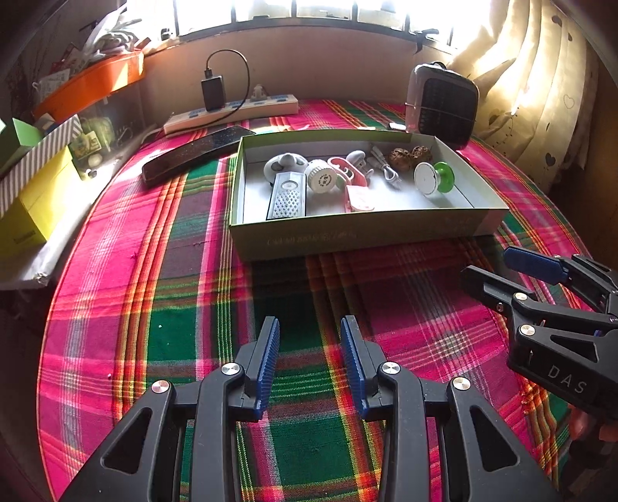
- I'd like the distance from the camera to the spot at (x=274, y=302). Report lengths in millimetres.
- The camera is 146 millimetres from the spot at (x=274, y=302).
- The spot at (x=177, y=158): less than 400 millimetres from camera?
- yes
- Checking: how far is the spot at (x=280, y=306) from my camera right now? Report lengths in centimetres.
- The depth is 14.4 centimetres.
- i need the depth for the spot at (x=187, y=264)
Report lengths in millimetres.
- I'd estimate 163 millimetres.
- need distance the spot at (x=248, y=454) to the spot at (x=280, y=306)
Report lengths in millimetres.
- Straight line: 90 millimetres.
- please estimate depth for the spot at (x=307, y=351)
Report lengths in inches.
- The camera is 5.0 inches from the spot at (x=307, y=351).
